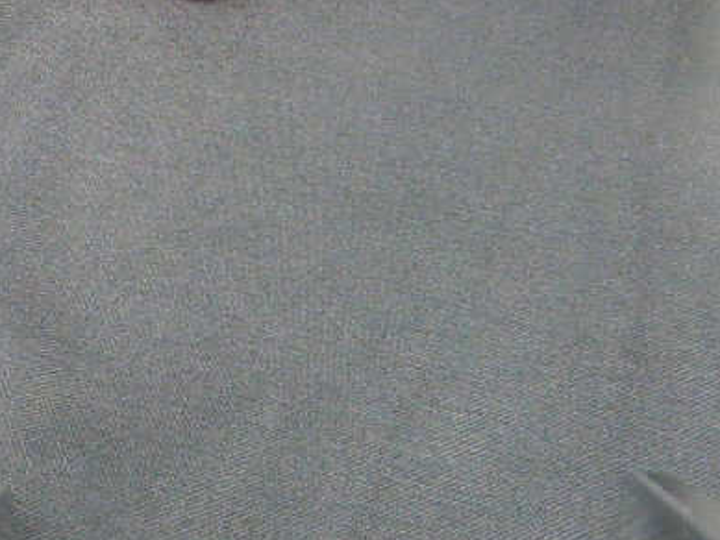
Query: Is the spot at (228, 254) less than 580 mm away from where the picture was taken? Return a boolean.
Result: true
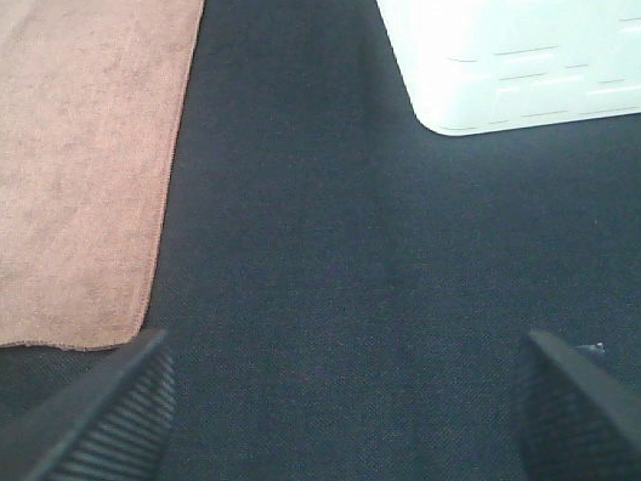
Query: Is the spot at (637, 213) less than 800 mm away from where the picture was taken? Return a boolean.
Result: true
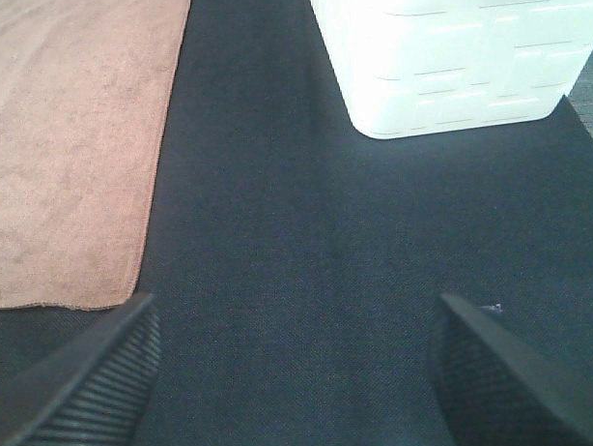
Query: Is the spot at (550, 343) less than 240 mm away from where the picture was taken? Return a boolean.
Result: false
